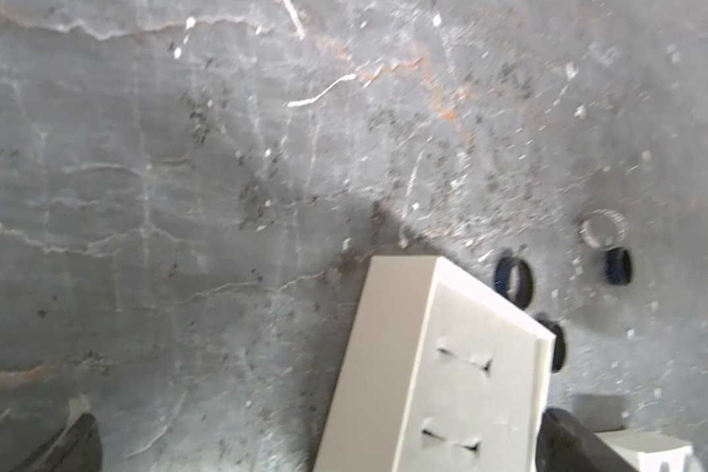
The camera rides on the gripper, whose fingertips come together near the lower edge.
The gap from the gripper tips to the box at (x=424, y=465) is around 58mm.
